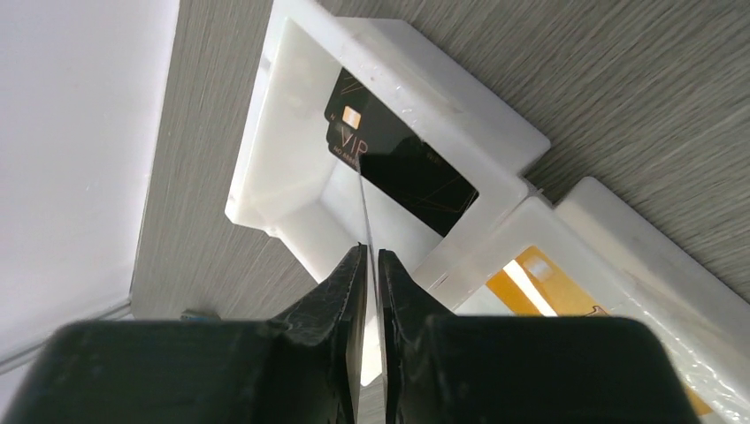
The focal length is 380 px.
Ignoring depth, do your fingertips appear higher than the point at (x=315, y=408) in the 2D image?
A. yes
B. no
A.
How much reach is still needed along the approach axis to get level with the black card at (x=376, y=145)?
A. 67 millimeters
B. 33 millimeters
A.
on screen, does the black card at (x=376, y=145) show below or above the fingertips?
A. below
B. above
B.
